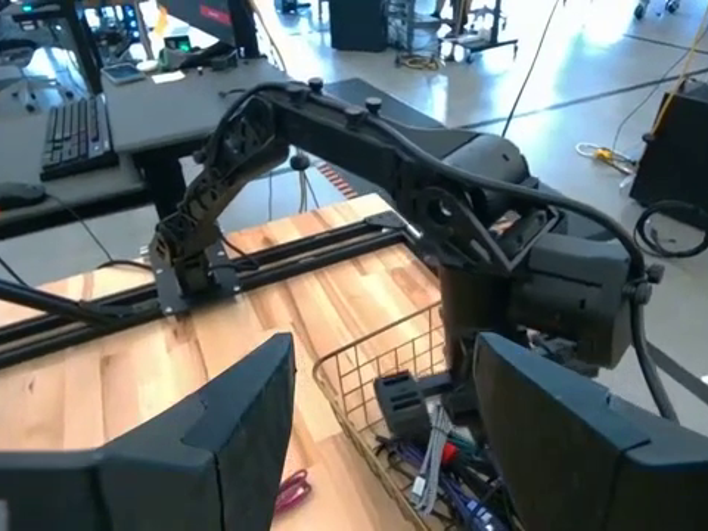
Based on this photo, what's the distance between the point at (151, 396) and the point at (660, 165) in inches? roughly 98.6 inches
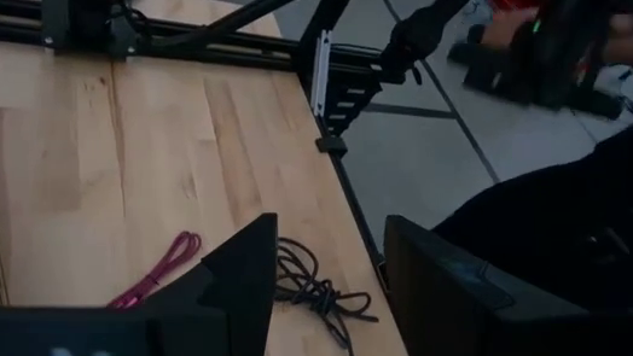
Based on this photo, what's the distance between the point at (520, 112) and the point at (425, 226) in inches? roughly 73.7 inches
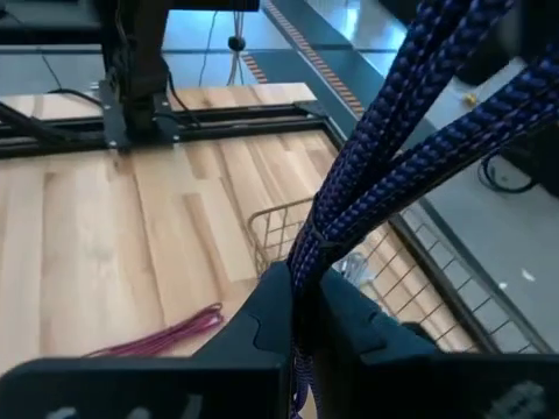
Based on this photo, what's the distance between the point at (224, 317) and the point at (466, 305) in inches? roughly 13.5 inches
